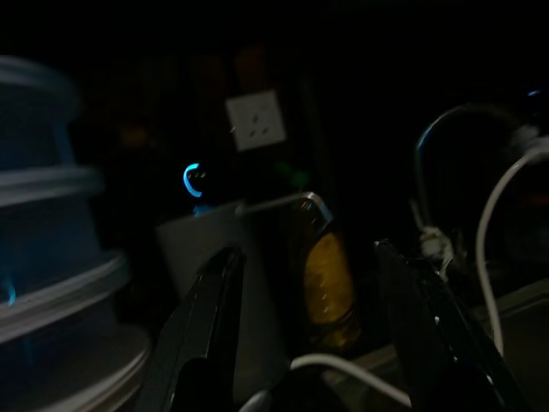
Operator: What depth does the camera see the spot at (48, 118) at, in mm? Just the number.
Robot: 407
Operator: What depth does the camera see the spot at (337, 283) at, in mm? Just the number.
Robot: 504
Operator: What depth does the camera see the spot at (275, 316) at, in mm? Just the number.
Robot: 431
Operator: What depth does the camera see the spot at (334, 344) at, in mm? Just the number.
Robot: 504
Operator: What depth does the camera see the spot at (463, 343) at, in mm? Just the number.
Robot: 66
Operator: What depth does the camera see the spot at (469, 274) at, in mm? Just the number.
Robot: 560
